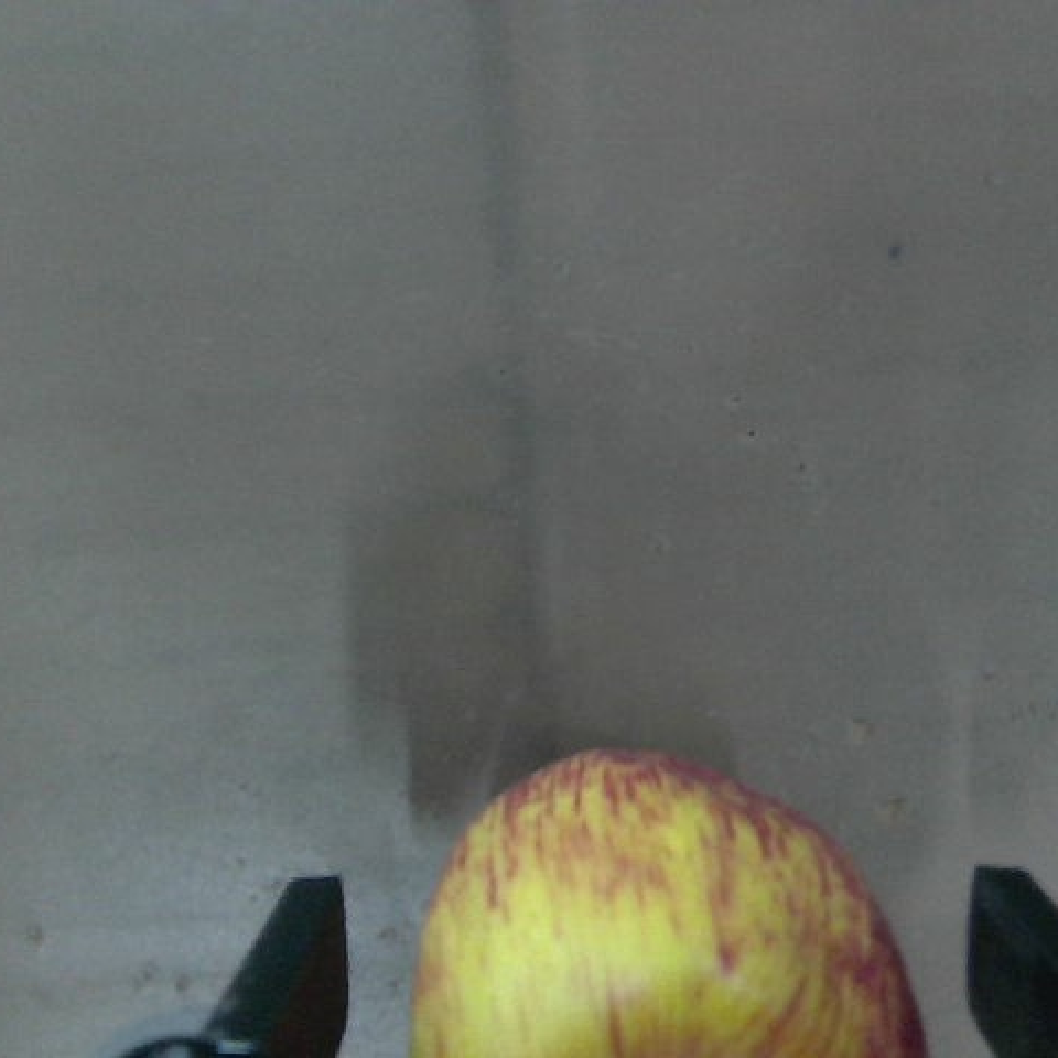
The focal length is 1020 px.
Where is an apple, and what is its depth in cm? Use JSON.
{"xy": [631, 904], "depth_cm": 11.1}
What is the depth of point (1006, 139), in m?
0.161
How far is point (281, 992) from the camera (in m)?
0.118
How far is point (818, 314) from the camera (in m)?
0.163
